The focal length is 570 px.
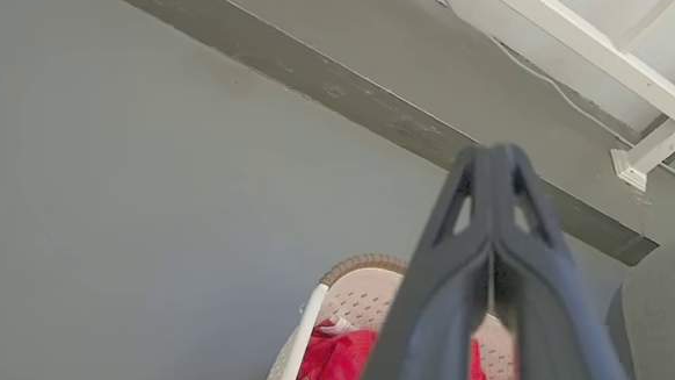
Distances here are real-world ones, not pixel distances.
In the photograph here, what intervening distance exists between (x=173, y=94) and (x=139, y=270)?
0.719 feet

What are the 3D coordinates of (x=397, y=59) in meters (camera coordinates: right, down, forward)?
(0.085, -0.189, 0.818)

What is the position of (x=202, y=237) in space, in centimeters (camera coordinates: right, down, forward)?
(-12.8, 4.5, 60.5)

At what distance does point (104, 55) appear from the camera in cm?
67.6

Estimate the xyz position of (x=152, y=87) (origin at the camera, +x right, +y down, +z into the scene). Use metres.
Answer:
(-0.201, -0.115, 0.680)

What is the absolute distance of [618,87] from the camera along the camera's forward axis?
1022 millimetres

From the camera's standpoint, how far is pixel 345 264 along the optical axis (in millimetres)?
482

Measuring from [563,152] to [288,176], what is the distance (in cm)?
46.8

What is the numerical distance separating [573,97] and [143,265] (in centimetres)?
80.8

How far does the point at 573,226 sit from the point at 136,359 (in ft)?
2.101

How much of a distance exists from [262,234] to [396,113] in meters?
0.257

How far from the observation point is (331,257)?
2.159 feet

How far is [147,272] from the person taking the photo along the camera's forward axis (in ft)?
1.849

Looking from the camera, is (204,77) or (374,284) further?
(204,77)

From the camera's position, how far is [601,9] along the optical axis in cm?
93.1

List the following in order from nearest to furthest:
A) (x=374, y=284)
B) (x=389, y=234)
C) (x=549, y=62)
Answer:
(x=374, y=284) → (x=389, y=234) → (x=549, y=62)

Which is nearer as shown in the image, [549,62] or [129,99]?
[129,99]

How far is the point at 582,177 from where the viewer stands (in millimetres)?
874

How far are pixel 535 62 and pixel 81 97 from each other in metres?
0.760

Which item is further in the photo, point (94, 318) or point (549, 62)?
point (549, 62)

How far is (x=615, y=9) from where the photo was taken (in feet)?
3.036

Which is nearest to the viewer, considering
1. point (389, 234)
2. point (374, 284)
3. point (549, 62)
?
point (374, 284)

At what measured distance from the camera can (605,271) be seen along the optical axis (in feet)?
2.862
